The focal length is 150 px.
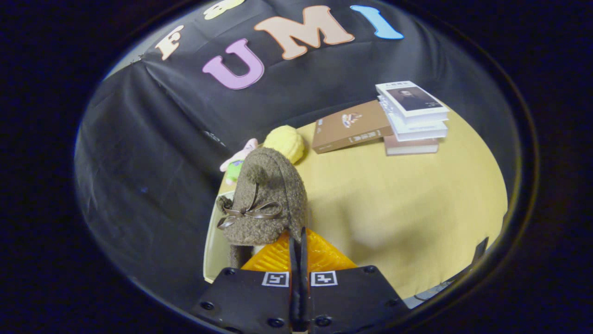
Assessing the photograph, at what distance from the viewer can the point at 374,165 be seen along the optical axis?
1.310ft

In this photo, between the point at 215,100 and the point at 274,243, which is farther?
the point at 215,100

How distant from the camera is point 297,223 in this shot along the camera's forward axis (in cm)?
13.2

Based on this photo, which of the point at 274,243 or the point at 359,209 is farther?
the point at 359,209

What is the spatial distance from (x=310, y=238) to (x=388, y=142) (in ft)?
1.283

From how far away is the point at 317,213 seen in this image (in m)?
0.407

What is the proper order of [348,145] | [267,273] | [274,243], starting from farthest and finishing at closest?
[348,145] > [274,243] > [267,273]

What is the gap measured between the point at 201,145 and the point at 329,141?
750mm

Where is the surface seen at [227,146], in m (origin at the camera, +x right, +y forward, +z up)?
(-0.496, 0.940, 0.208)

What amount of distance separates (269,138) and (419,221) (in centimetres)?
55.2

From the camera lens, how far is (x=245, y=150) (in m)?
0.584

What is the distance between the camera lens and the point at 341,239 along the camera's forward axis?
332 mm

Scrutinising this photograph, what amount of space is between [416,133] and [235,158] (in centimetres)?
61.7

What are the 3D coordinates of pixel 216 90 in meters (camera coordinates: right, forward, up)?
(-0.461, 0.621, 0.520)

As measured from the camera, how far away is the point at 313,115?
77.6cm

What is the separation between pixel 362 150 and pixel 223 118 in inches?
31.42

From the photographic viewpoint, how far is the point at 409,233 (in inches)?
10.12

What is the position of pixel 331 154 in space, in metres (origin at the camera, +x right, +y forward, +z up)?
(0.105, 0.496, 0.072)

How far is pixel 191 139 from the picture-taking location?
0.705 m

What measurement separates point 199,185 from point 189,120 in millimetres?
477

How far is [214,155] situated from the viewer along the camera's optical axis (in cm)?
83.0

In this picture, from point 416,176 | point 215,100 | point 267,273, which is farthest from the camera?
point 215,100
